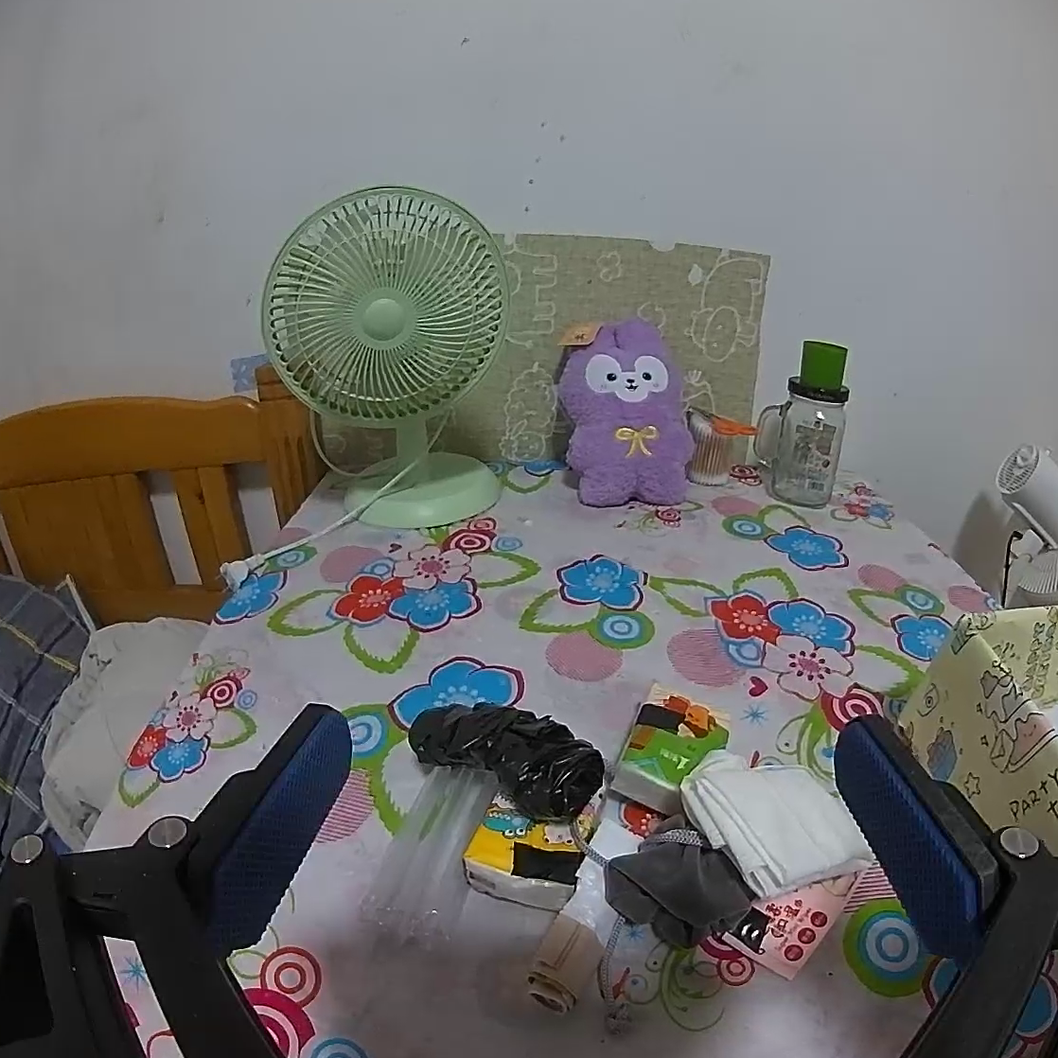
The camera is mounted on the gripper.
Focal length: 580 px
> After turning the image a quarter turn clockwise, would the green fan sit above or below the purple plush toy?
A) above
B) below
A
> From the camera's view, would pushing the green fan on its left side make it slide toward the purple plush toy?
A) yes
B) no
A
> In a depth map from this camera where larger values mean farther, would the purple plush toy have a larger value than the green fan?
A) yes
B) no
A
